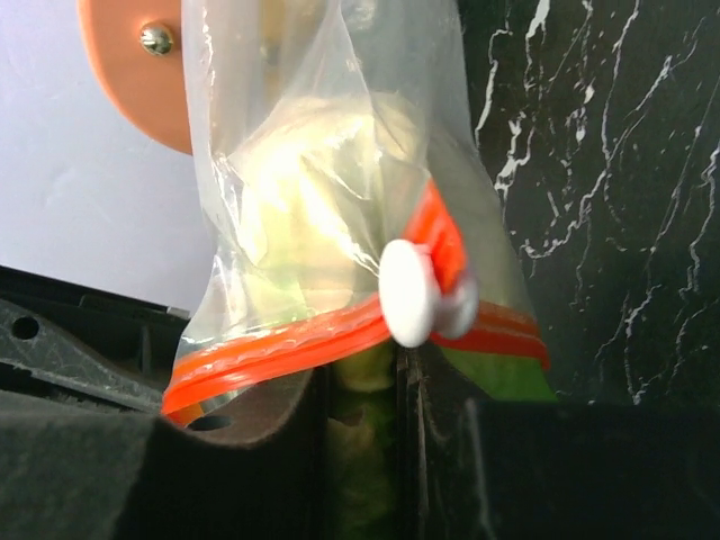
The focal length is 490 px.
[request] Tell me the distance from the camera to the surface at x=549, y=313. (Unit: millimeters)
[reply] 305 mm
[request] Tell me the distance from the camera to the surface at x=660, y=96. (Unit: millimeters)
[reply] 225 mm
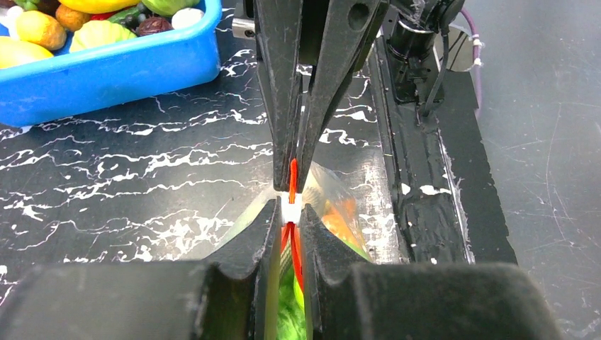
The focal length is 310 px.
[request] Tell me the distance from the camera to the surface at x=152, y=31. (Unit: millimeters)
[reply] 440 mm
[request] Tell me the distance from the camera to the surface at x=500, y=250. (Unit: millimeters)
[reply] 361 mm
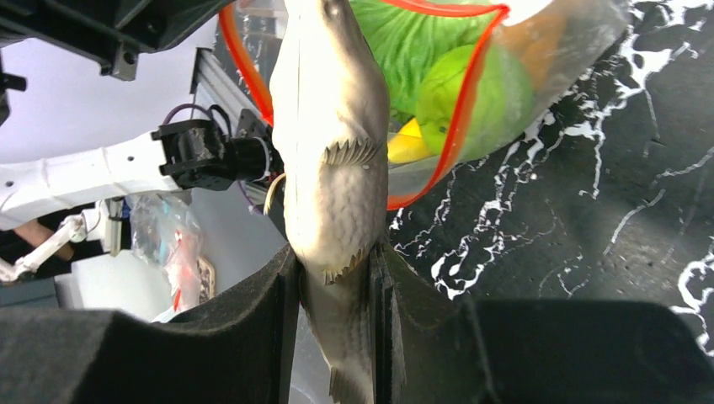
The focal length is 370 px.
[request] Tell me the distance from the camera to the surface at x=403, y=341. (Unit: millimeters)
[reply] 77 mm
[request] Tell me the distance from the camera to the surface at x=333, y=128. (Unit: millimeters)
[reply] 113 mm
